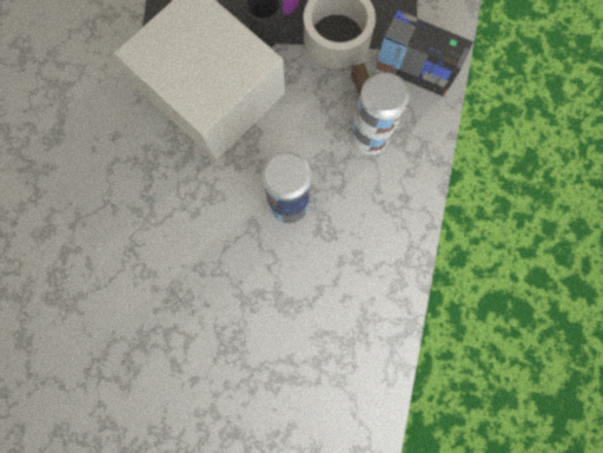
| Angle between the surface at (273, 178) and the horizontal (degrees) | 1° |
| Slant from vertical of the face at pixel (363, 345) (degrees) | 90° |
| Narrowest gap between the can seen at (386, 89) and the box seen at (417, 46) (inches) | 2.8 inches |
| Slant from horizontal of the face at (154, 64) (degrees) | 0° |
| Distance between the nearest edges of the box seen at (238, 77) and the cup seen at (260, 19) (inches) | 0.8 inches |
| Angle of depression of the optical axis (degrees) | 78° |
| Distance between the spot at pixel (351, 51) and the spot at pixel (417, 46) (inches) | 3.5 inches |
